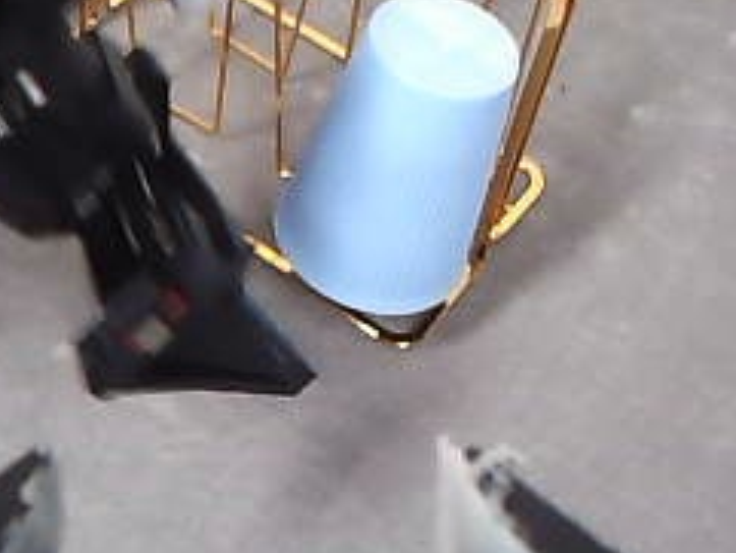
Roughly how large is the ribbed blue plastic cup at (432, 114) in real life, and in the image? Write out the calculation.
True size ≈ 12.7 cm
Edges: (339, 301), (485, 9)
Size in the image = √((485 - 339)² + (301 - 9)²) = 326 px
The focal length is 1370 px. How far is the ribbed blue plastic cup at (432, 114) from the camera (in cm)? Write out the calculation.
Distance from the camera = focal length · true size / size in the image = 1370 · 12.7 / 326 = 53.4 cm
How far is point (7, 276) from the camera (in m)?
0.579
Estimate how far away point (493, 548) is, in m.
0.114
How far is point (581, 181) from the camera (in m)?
0.646
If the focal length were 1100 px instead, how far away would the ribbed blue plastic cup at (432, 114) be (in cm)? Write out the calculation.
Distance from the camera = focal length · true size / size in the image = 1100 · 12.7 / 326 = 42.9 cm
